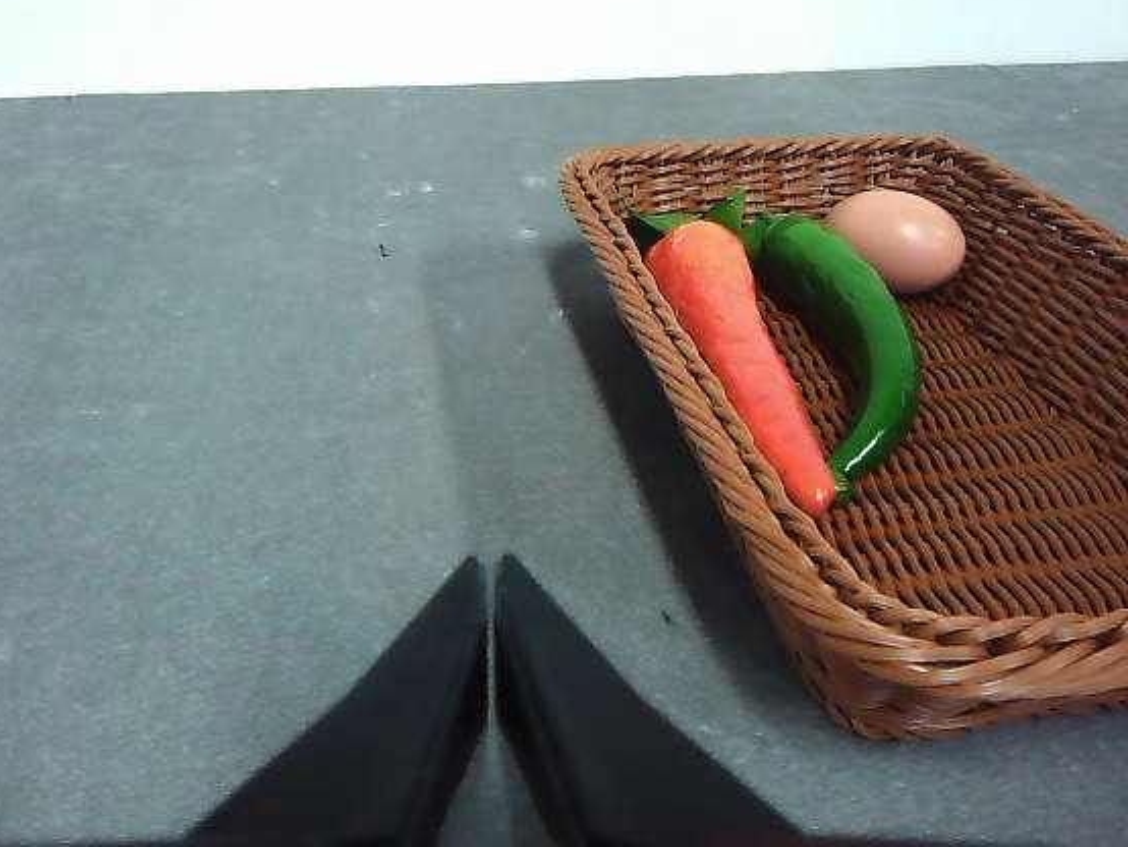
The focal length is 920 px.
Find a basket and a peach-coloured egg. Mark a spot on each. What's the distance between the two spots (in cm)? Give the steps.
Basket: pixel (880, 622), depth ≈ 19.3 cm
Peach-coloured egg: pixel (909, 237), depth ≈ 39.6 cm
Offset across the image ≈ 14.4 cm
Depth offset = 39.6 - 19.3 = 20.3 cm
Distance = √(offset across the image² + depth offset²) = √(14.4² + 20.3²) = 24.9 cm
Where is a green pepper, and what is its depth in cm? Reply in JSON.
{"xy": [809, 267], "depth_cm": 38.4}
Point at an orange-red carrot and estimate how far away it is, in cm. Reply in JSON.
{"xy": [701, 265], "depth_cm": 35.3}
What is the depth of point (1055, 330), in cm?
36.0
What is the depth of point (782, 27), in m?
0.757
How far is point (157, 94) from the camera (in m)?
0.708
